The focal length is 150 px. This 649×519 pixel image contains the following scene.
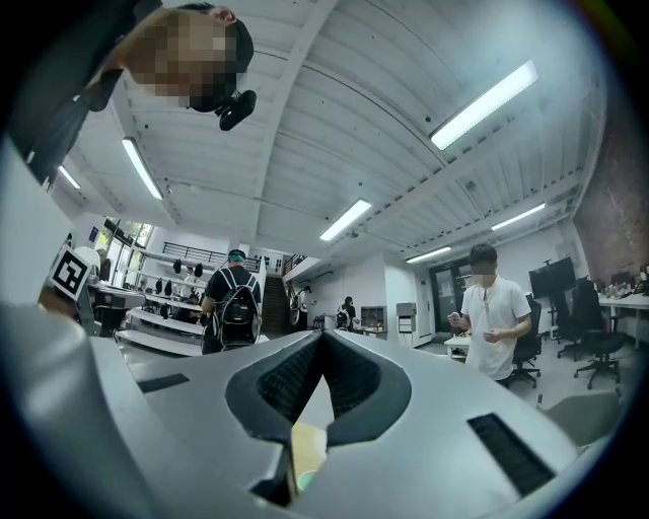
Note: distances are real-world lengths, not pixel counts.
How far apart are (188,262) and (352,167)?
322.1 cm

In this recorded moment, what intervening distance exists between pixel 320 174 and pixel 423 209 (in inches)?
75.45

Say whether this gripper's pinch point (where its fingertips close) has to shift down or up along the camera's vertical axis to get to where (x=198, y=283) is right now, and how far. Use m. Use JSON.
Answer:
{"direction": "down", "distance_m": 0.445}

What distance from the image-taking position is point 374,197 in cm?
223.5

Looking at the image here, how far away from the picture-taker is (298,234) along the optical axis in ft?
11.535

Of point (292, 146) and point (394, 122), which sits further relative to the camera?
point (292, 146)

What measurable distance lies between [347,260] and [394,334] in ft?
8.534

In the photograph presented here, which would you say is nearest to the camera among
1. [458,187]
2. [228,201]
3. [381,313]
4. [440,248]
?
[458,187]

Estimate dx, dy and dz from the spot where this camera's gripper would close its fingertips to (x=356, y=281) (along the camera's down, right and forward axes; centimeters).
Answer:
(71.3, 100.4, 450.2)

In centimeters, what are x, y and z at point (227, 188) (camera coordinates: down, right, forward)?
(-106.4, -149.6, 203.6)

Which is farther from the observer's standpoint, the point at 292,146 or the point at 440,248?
the point at 440,248

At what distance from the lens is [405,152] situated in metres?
1.467

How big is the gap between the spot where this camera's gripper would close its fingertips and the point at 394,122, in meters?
1.880

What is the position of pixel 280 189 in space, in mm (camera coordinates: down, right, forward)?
(-1009, -652, 2137)

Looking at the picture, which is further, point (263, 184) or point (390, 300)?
point (390, 300)

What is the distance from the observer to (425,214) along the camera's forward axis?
8.340 ft

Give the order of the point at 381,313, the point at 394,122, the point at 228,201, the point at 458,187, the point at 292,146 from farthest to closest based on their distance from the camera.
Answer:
1. the point at 381,313
2. the point at 228,201
3. the point at 458,187
4. the point at 292,146
5. the point at 394,122

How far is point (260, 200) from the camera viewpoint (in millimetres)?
2090

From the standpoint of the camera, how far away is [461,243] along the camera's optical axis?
3.174 metres

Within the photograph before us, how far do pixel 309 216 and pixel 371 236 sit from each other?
1.541 metres

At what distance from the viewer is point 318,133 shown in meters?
1.346

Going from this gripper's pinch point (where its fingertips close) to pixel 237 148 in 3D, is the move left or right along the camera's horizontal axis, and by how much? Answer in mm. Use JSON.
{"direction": "left", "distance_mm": 1002}

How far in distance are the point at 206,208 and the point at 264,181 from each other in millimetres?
1641

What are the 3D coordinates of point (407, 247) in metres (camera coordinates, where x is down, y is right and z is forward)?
(-0.240, 2.318, 3.960)

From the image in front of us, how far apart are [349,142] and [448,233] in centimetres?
327.6

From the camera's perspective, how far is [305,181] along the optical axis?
2011mm

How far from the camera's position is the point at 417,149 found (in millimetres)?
1395
